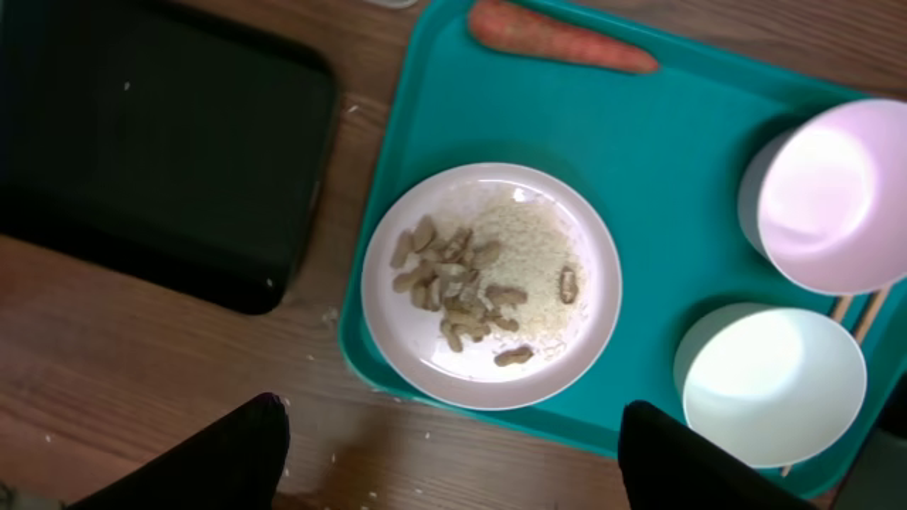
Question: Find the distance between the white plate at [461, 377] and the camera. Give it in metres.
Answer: ~0.364 m

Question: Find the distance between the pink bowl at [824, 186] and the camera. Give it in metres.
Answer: ~0.317 m

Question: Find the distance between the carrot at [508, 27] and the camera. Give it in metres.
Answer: ~0.285 m

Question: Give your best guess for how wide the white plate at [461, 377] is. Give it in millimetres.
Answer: ~187 mm

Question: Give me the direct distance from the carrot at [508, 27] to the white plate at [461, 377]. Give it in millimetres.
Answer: ~252 mm

